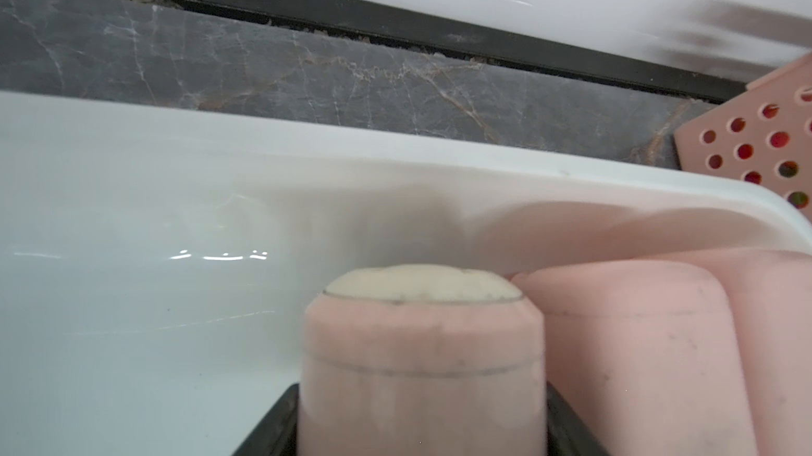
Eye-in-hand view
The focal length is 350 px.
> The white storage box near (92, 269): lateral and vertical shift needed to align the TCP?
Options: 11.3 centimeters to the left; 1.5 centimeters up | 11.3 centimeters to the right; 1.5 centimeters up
11.3 centimeters to the left; 1.5 centimeters up
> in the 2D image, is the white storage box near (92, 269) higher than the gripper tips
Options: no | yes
yes
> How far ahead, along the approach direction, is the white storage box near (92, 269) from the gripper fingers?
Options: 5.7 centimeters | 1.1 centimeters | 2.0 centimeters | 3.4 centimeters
3.4 centimeters
